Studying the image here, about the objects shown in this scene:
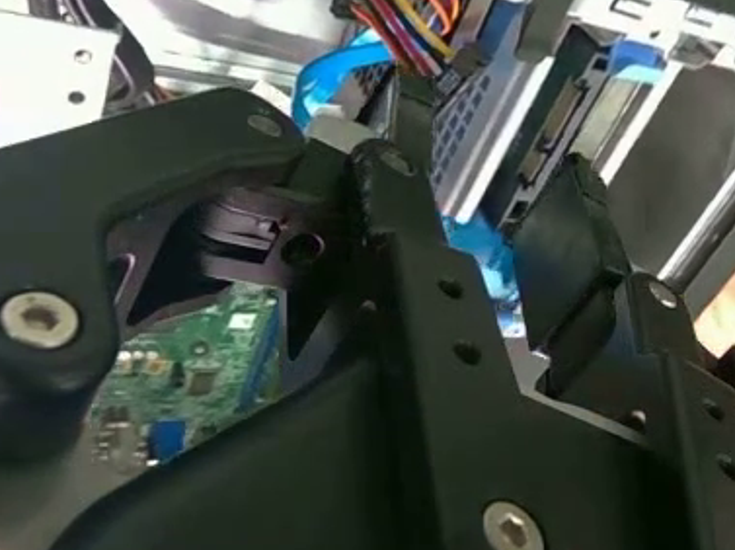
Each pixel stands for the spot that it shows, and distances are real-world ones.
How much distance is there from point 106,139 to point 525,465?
0.203ft

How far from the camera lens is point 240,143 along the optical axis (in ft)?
0.347

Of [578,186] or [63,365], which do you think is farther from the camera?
[578,186]

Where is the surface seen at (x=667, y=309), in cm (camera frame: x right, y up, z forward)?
(4.8, -0.6, 12.1)

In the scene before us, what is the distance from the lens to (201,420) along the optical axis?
0.509 meters

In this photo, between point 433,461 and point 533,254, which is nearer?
point 433,461

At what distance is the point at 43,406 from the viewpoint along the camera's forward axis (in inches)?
2.70

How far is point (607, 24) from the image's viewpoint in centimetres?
18.5

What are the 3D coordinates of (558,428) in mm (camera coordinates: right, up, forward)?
(22, -17, 89)

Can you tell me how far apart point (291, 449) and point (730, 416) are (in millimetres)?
56

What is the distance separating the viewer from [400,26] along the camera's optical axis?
182 mm

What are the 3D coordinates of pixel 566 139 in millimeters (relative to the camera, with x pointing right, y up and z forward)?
(61, 42, 231)

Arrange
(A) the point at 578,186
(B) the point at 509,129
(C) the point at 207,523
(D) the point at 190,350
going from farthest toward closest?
(D) the point at 190,350
(B) the point at 509,129
(A) the point at 578,186
(C) the point at 207,523

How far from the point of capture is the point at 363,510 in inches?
2.86

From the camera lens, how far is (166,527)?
2.53 inches

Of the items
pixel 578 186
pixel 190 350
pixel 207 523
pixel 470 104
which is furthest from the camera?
pixel 190 350

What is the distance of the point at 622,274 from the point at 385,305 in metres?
0.054

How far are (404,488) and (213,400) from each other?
1.448ft

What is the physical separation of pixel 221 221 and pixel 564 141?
15.1cm

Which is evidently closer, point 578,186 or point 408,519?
point 408,519

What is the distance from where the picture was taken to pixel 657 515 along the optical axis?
84 millimetres

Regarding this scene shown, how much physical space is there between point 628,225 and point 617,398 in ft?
0.754

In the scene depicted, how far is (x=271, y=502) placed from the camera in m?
0.070
